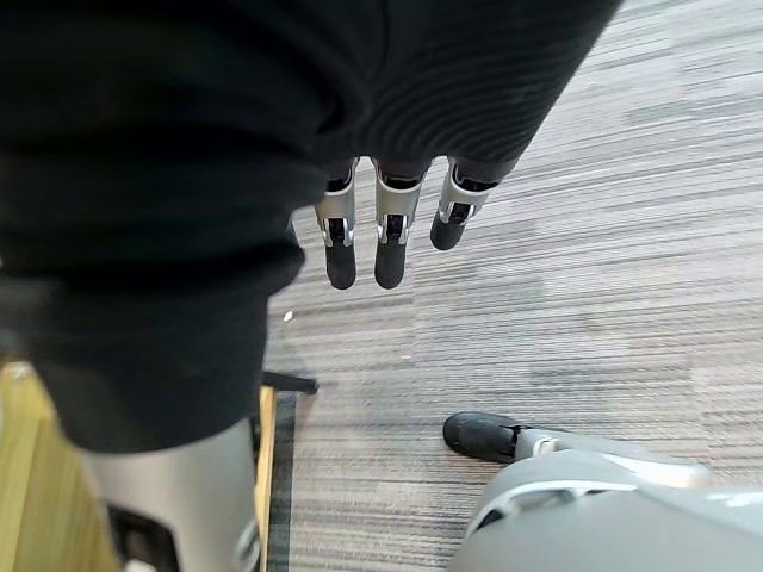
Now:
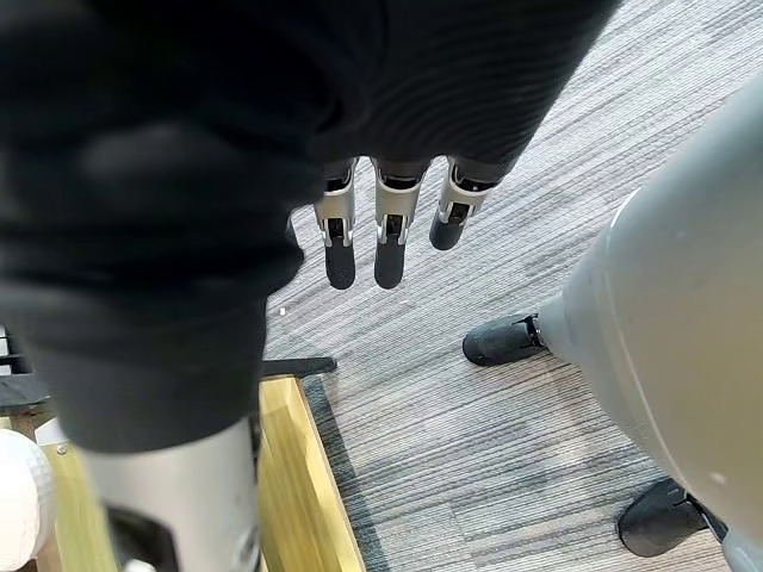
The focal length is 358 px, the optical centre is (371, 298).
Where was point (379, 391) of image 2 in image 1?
[347, 433]
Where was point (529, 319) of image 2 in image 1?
[517, 429]
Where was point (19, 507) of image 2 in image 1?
out of view
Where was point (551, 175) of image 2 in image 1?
[588, 299]
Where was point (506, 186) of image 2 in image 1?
[542, 291]
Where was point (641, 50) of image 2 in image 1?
[714, 220]
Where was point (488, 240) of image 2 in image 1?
[506, 333]
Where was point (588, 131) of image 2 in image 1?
[637, 273]
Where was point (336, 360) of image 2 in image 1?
[319, 385]
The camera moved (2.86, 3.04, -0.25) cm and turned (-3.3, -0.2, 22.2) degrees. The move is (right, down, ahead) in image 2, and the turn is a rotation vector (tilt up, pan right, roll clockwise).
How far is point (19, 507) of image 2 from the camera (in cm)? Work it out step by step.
In image 1: out of view, so can't triangulate
Estimated depth ≈ 20.5 cm
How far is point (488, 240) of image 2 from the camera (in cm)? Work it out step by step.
In image 1: (506, 333)
Lens distortion: small
Corrected for the turn = (506, 333) rotated by (3.3, 0.2, -22.2) degrees = (507, 259)
Parallax in x = 507 − 488 = 19 px
Pixels from centre = 507 − 371 = 136 px
Depth = (focal length × move right − pixels from centre × move ahead) ÷ parallax = (358 × 2.86 − 136 × (-0.25)) ÷ 19 = (1023.88 − (-34)) ÷ 19 = 1057.88 ÷ 19 = 55.7 cm
